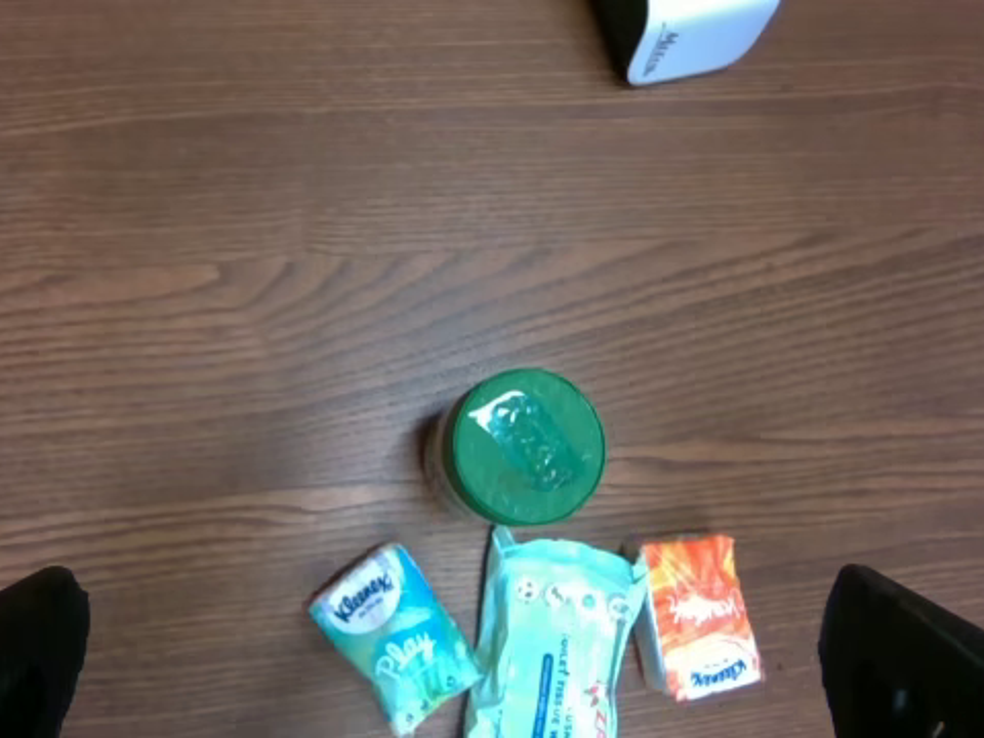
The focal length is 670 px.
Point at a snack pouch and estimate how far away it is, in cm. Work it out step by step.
Position in the image: (562, 591)
Edges: (480, 631), (624, 651)
Apparent size = √((624 − 480)² + (651 − 631)²) = 145 px
Physical size ≈ 6.9 cm
Depth = focal length × physical size ÷ apparent size = 670 × 6.9 ÷ 145 = 31.9 cm
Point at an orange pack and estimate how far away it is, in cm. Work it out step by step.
Position in the image: (700, 654)
Edges: (673, 542), (707, 694)
Apparent size = √((707 − 673)² + (694 − 542)²) = 156 px
Physical size ≈ 7.3 cm
Depth = focal length × physical size ÷ apparent size = 670 × 7.3 ÷ 156 = 31.4 cm
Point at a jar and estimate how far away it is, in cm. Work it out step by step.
Position in the image: (517, 441)
Edges: (463, 395), (577, 510)
Apparent size = √((577 − 463)² + (510 − 395)²) = 162 px
Physical size ≈ 6.6 cm
Depth = focal length × physical size ÷ apparent size = 670 × 6.6 ÷ 162 = 27.3 cm
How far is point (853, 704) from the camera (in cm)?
8.9
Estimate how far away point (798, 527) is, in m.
0.373
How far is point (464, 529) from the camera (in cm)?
34.6
